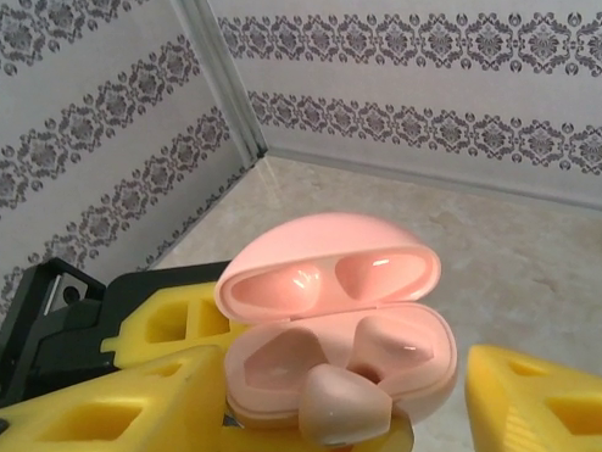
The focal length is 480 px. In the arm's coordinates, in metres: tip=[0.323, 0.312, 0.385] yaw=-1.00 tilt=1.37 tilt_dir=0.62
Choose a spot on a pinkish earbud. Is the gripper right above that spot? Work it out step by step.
Pinkish earbud: at (345, 403)
Spot straight below the gripper: (345, 368)
Gap right in the image: about -0.001 m
Gap up in the image: about -0.007 m
Image right, in the arm's axes = (cos(yaw), sin(yaw)) = (cos(-1.00), sin(-1.00)) = (0.540, -0.841)
Image up, in the arm's axes = (-sin(yaw), cos(yaw)) = (0.841, 0.540)
Move = gap right * image right + gap up * image up = -0.001 * (0.540, -0.841) + (-0.007) * (0.841, 0.540) = (-0.006, -0.003) m
Goal = tip + move = (0.323, 0.312) + (-0.006, -0.003) = (0.317, 0.309) m
Length of the move = sqrt((-0.006)^2 + (-0.003)^2) = 0.007 m
Lined up (within 0.02 m)? 0.007 < 0.02, so yes
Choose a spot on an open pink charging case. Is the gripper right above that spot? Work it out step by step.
Open pink charging case: at (319, 257)
Spot straight below the gripper: (345, 368)
Gap right in the image: about -0.001 m
Gap up in the image: about 0.016 m
Image right, in the arm's axes = (cos(yaw), sin(yaw)) = (cos(-1.00), sin(-1.00)) = (0.540, -0.841)
Image up, in the arm's axes = (-sin(yaw), cos(yaw)) = (0.841, 0.540)
Move = gap right * image right + gap up * image up = -0.001 * (0.540, -0.841) + 0.016 * (0.841, 0.540) = (0.013, 0.009) m
Goal = tip + move = (0.323, 0.312) + (0.013, 0.009) = (0.336, 0.321) m
Length of the move = sqrt(0.013^2 + 0.009^2) = 0.016 m
Lined up (within 0.02 m)? 0.016 < 0.02, so yes
